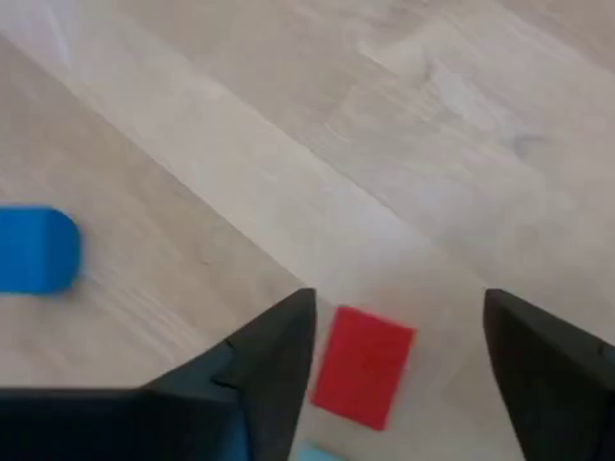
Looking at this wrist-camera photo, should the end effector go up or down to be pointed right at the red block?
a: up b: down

b: down

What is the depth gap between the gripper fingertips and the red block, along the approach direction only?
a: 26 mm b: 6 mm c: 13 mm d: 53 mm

a: 26 mm

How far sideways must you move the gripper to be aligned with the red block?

left by 10 mm

